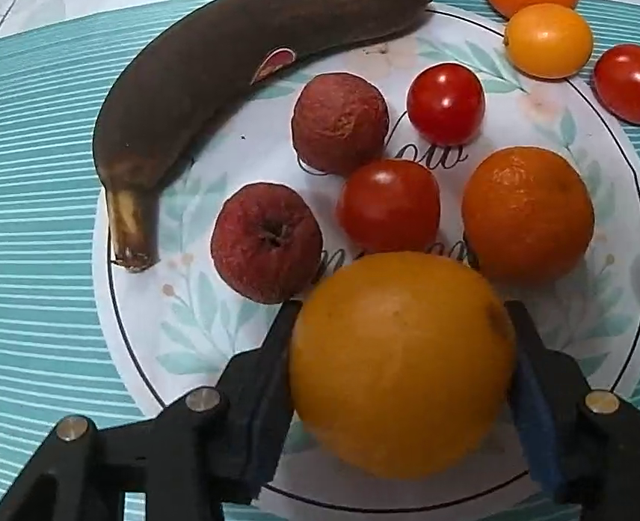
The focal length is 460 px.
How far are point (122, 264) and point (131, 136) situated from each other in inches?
1.58

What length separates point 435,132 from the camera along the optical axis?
140 mm

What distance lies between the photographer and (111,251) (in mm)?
147

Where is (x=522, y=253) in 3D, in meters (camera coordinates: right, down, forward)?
(0.052, -0.001, 0.110)

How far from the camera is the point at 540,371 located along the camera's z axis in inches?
3.36

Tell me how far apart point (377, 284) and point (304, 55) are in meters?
0.105

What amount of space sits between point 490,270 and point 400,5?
0.109m

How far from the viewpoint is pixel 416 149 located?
0.152 meters

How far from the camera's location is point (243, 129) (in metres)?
0.160

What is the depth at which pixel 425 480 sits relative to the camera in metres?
0.116

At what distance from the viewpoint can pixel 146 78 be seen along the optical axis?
0.441 ft

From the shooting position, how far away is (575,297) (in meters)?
0.130

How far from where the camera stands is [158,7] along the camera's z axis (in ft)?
0.626

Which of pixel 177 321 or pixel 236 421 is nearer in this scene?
pixel 236 421

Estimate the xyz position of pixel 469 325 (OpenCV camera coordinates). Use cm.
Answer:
(2.9, 1.4, 8.8)

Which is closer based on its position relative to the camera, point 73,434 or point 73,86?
point 73,434

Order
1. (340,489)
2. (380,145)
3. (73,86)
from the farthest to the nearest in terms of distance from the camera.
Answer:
(73,86), (380,145), (340,489)

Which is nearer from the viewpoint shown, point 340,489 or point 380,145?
point 340,489

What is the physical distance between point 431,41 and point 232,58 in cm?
8.4

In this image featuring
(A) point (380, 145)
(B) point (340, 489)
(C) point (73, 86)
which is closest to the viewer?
(B) point (340, 489)

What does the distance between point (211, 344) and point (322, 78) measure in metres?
0.086

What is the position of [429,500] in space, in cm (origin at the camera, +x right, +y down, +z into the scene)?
(2.7, 6.8, 11.4)

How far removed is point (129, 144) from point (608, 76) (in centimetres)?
17.5
